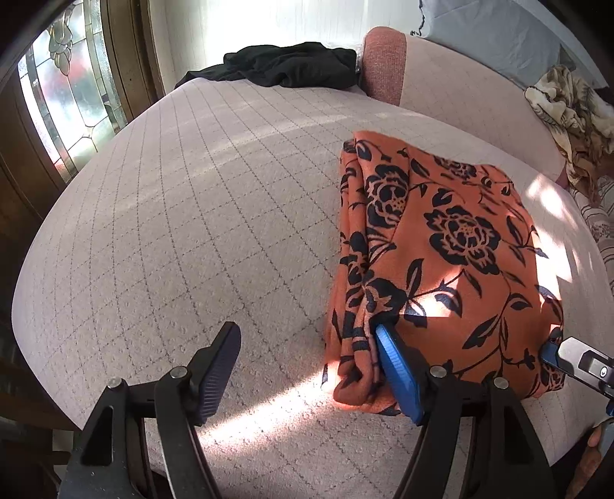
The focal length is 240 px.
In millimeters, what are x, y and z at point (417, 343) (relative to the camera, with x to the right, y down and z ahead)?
(59, 43, 111)

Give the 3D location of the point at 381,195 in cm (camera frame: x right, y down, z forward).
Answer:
(5.6, -5.0, 16.3)

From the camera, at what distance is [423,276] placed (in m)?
0.130

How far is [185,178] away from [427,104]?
563mm

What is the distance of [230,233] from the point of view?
0.635 feet

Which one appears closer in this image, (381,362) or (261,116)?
(381,362)

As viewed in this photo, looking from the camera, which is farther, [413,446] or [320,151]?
[320,151]

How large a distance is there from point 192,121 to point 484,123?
684 mm

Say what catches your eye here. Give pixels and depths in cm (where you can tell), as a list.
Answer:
- stained-glass door [65,88]
- pale quilted sofa seat [191,215]: 20.4 cm
- beige patterned cloth [568,119]
- black garment [291,63]: 36.0 cm
- pink armrest [384,61]

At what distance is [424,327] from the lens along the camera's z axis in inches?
4.53

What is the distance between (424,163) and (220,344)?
23.1 cm

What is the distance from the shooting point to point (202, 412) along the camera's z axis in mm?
62

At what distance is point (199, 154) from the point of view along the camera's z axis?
0.265 m

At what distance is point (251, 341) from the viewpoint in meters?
0.146

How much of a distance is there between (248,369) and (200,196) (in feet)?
0.575

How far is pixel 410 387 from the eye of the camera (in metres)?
0.069

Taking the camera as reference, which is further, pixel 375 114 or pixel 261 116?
pixel 375 114

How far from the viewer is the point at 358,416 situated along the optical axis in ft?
0.409
